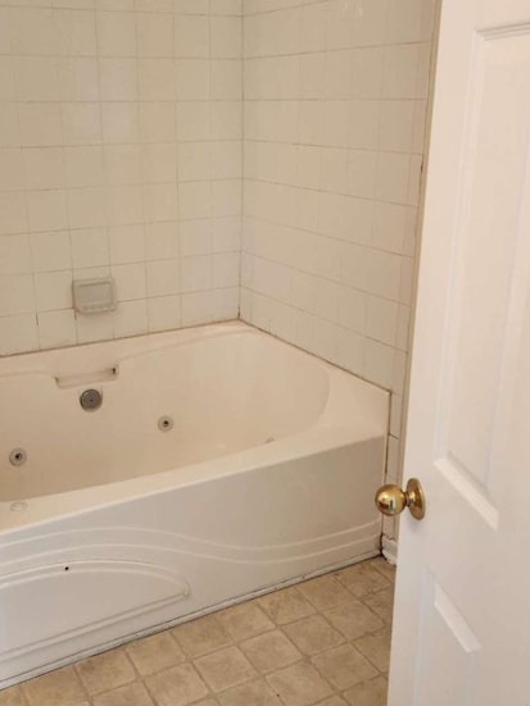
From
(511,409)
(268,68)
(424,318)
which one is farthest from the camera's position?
(268,68)

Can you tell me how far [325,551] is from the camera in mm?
2468

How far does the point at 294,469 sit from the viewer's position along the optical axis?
7.58ft

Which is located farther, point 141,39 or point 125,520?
point 141,39

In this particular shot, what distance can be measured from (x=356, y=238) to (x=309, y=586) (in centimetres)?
113

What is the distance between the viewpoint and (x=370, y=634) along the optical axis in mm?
2206

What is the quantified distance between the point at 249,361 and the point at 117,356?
54 cm

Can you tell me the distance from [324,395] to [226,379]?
53 centimetres

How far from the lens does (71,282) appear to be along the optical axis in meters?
2.85

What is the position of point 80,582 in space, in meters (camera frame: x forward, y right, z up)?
(2.01, -0.49, -0.61)

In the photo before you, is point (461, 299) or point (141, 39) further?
point (141, 39)

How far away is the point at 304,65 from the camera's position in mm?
2635

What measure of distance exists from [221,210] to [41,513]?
157 cm

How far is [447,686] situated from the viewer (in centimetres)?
110

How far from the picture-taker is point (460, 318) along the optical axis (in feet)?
3.24

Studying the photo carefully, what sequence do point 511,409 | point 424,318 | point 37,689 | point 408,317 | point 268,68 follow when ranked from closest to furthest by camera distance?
1. point 511,409
2. point 424,318
3. point 37,689
4. point 408,317
5. point 268,68

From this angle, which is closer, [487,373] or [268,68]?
[487,373]

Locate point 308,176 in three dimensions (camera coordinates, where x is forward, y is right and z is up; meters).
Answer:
(2.71, 0.15, 0.62)

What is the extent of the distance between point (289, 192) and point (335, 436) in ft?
3.11

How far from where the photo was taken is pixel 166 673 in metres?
2.04

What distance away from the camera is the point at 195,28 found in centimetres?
285

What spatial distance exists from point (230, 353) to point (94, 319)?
565 mm

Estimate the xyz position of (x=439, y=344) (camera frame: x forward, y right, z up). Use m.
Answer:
(1.04, 0.23, 0.01)
